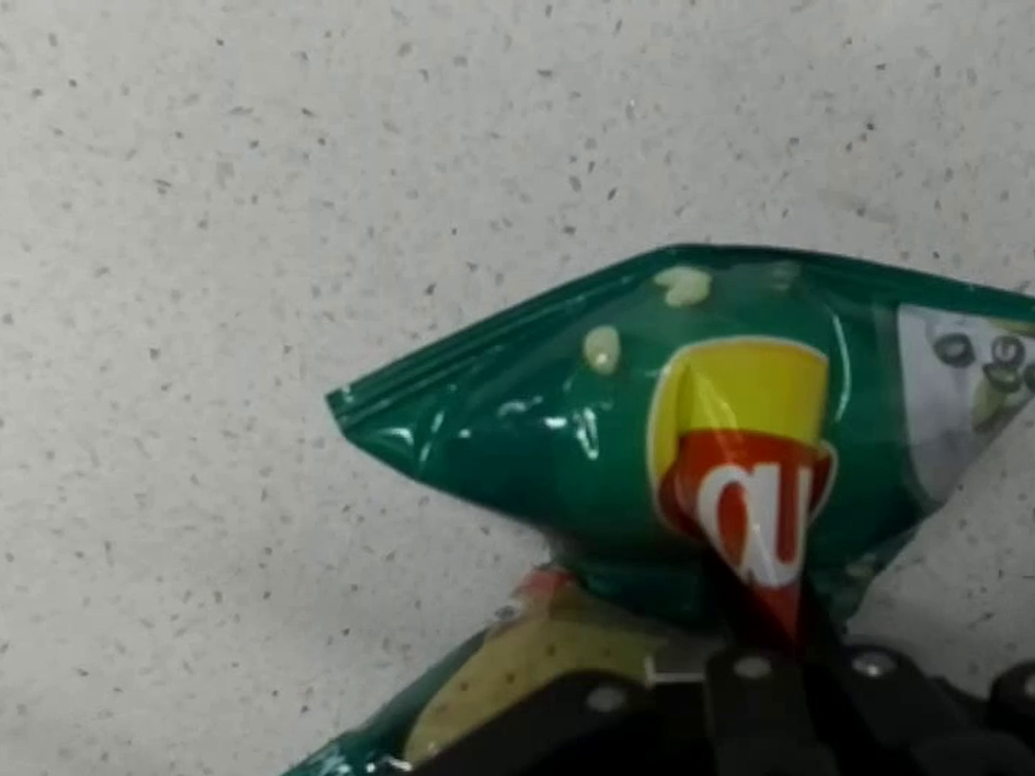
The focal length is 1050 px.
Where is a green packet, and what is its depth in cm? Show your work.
Location: (624, 459)
Edge pixels: (666, 622), (724, 245)
Span in the image = √((724 - 666)² + (622 - 245)²) = 381 px
Actual span ≈ 6.1 cm
Distance = focal length × actual span / span in the image = 1050 × 6.1 / 381 = 16.8 cm
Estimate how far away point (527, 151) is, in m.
0.23
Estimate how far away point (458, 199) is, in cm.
23.4
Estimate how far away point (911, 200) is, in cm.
22.6
